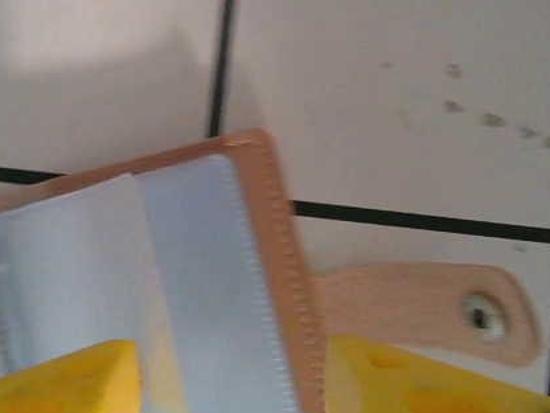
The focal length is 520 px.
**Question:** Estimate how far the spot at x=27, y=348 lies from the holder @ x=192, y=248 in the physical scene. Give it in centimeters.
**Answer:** 5.0 centimeters.

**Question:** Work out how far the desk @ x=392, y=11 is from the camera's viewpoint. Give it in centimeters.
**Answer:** 14.1 centimeters.

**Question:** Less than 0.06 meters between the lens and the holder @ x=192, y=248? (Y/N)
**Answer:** N.

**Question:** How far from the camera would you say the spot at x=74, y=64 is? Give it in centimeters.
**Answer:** 13.0 centimeters.

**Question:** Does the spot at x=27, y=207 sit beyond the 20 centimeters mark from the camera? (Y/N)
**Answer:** N.

